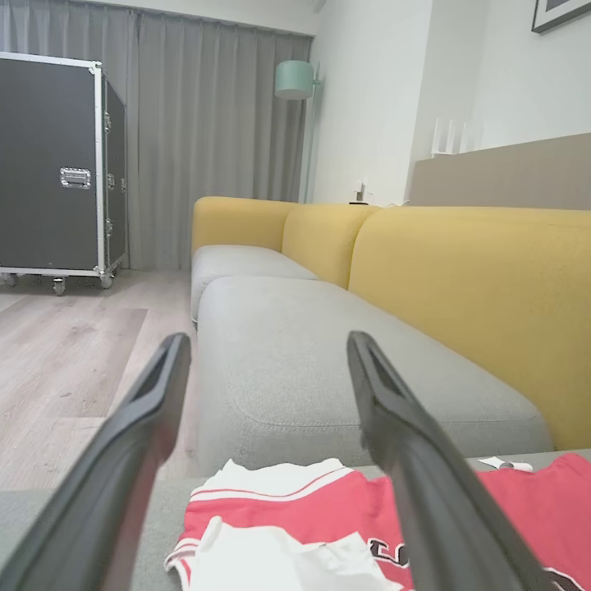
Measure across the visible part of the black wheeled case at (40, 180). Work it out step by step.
Real size ~ 117.4 cm
Opposite edges: (31, 275), (52, 57)
Size in the image = sqrt((52 - 31)**2 + (275 - 57)**2) = 219 px
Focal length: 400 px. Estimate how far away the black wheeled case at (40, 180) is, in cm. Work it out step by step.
Depth = focal length * real size / size in the image = 400 * 117.4 / 219 = 214.4 cm
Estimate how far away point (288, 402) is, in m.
0.60
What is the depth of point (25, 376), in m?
1.35
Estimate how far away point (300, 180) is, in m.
3.54
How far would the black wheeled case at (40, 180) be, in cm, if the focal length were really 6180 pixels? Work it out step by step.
Depth = focal length * real size / size in the image = 6180 * 117.4 / 219 = 3312.9 cm
